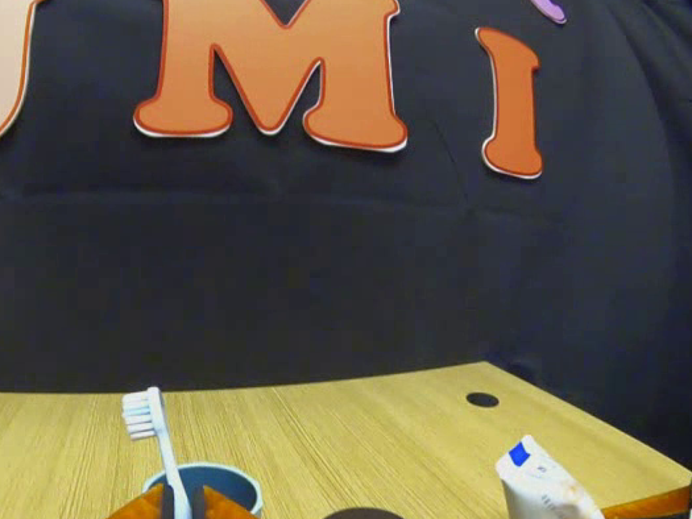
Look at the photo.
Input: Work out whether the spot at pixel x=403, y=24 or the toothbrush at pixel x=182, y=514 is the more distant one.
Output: spot at pixel x=403, y=24
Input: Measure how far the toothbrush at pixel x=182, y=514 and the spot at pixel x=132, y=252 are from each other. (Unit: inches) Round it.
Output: 19
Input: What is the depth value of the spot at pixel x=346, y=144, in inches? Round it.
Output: 23
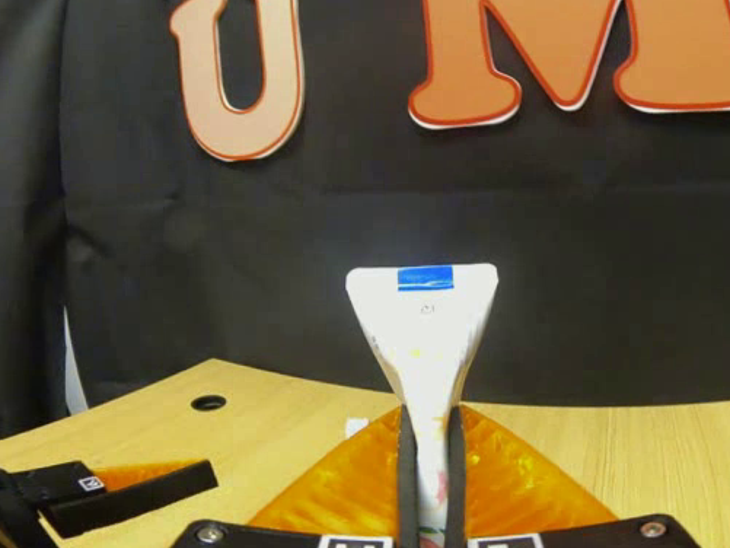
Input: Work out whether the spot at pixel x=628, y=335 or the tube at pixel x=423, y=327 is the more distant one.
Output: spot at pixel x=628, y=335
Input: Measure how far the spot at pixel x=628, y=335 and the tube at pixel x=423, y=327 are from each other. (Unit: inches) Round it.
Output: 15
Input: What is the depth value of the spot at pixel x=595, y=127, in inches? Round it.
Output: 14
